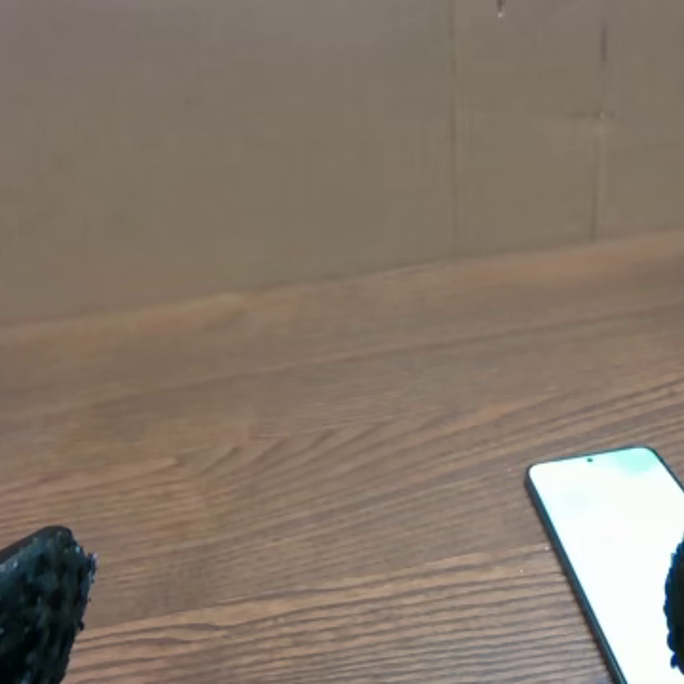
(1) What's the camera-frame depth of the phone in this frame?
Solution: 31.8 centimetres
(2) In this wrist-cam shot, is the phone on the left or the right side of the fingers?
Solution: right
